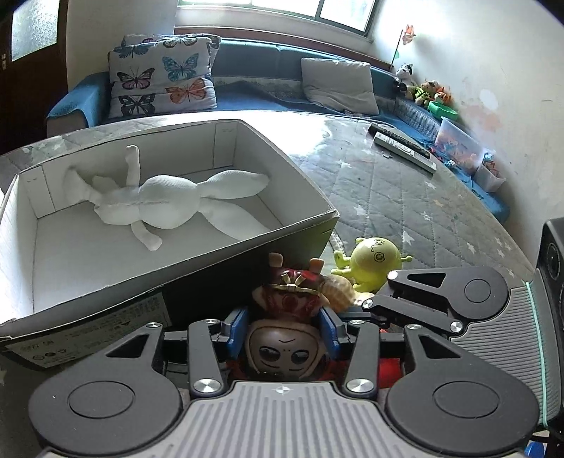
From where this photo was taken, how far away is pixel column 361, row 111?
(A) 66.4 in
(B) 35.4 in
(A)

From where the camera stands, is pixel column 288, row 74 or pixel column 203, row 344 closer?
(A) pixel column 203, row 344
(B) pixel column 288, row 74
(A)

Quick sanity check: pixel column 61, row 224 more than 3.5 in out from the camera?
(A) No
(B) Yes
(B)

